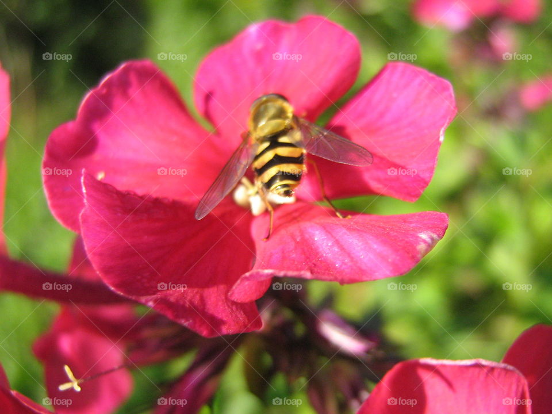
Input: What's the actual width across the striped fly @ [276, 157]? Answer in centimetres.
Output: About 1.3 centimetres, judging by the image.
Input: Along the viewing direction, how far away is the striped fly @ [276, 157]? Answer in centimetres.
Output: I'd say 6.6 centimetres.
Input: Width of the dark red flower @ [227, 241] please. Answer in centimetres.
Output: About 3.2 centimetres, judging by the image.
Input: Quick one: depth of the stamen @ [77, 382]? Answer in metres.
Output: I'd say 0.063 metres.
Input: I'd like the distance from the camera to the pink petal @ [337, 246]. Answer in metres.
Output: Roughly 0.058 metres.
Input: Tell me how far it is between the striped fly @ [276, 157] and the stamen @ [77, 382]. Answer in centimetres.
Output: I'd say 2.3 centimetres.
